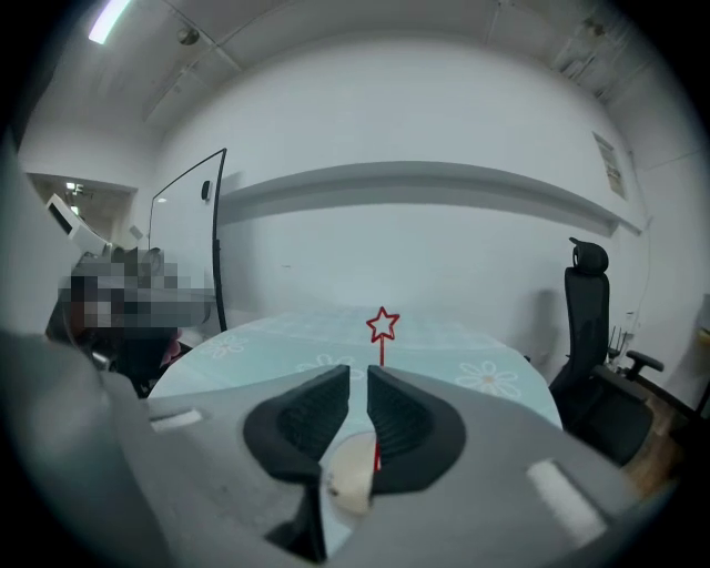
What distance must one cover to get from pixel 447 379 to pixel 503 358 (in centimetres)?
21.0

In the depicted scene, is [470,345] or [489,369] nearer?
[489,369]

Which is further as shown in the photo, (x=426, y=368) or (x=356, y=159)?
(x=356, y=159)

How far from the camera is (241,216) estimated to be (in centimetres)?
101.9

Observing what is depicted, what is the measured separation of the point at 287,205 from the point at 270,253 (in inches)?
12.76

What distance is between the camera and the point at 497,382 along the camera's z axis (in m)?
0.279

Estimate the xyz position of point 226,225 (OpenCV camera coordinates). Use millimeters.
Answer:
(-987, -434, 1052)

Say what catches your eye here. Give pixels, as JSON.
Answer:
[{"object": "cup", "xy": [351, 472]}, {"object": "star stick", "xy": [382, 325]}]

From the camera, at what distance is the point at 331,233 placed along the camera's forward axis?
0.922 metres

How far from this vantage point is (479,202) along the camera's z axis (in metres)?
0.757

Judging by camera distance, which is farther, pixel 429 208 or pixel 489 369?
pixel 429 208

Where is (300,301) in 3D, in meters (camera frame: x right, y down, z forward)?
(-0.352, 0.115, 1.007)

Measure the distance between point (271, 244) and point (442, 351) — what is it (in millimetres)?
1073

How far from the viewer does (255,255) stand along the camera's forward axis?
1.030 meters

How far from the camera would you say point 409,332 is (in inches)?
23.24

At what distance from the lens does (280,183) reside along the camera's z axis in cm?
84.6

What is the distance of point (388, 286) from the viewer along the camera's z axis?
2.961 ft

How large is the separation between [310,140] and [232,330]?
1.004 m
